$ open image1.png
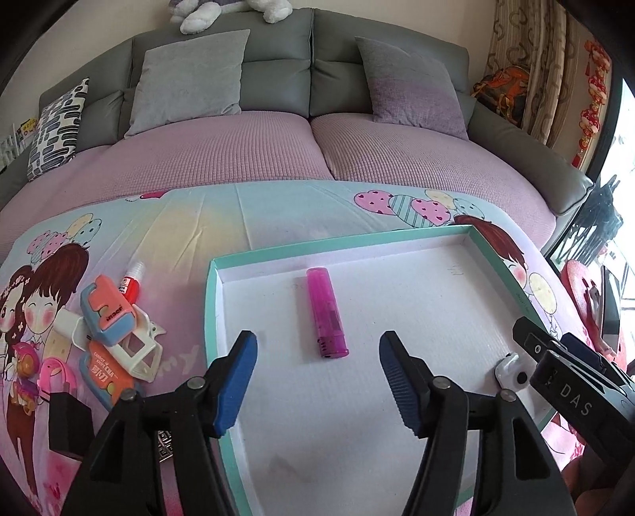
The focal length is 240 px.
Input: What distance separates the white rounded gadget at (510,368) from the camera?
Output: 0.155 metres from the camera.
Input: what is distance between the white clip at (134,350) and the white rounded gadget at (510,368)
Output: Around 0.312 metres, point to point.
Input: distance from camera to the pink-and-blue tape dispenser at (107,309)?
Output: About 0.133 metres.
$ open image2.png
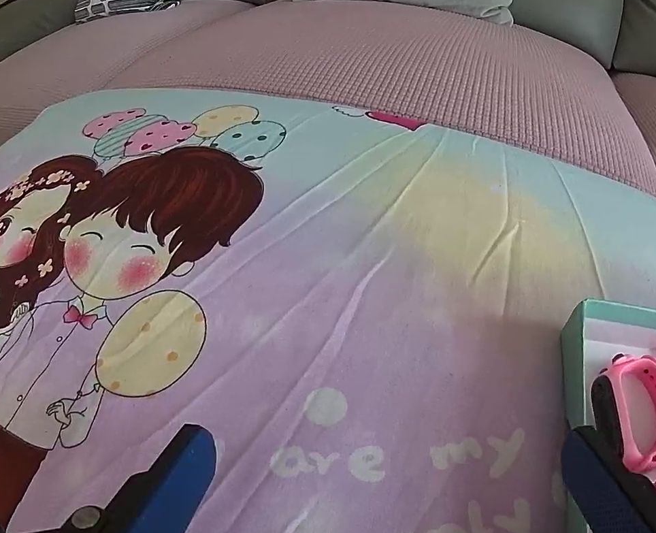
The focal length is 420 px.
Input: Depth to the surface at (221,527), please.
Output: Maybe 0.141 metres.
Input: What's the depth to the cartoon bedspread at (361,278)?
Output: 0.222 metres or so.
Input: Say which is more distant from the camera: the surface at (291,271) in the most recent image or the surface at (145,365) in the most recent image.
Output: the surface at (291,271) in the most recent image
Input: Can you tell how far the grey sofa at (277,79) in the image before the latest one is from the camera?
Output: Maybe 0.649 metres.
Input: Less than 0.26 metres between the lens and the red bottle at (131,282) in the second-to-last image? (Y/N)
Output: Y.
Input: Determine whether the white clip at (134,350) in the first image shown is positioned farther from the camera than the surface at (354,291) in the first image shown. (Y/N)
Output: N.
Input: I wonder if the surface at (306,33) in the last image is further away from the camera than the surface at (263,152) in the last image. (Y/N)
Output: Y.
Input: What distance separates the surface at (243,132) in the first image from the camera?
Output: The surface at (243,132) in the first image sits about 0.486 metres away.
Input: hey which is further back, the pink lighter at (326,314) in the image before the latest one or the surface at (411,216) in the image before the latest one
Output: the surface at (411,216) in the image before the latest one
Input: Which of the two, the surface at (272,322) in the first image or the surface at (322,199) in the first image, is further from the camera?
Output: The surface at (322,199) in the first image.
